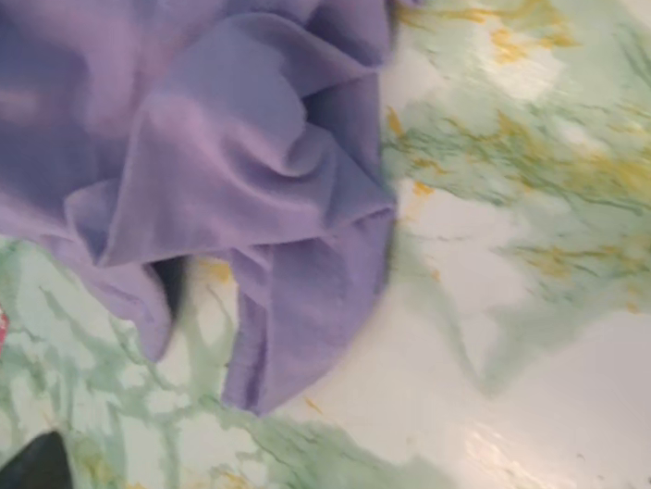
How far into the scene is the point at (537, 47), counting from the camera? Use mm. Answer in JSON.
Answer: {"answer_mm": 162}
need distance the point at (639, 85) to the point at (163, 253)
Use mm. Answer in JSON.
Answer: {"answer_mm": 133}
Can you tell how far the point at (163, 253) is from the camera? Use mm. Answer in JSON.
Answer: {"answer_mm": 177}
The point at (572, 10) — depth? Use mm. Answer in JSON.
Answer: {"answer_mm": 154}
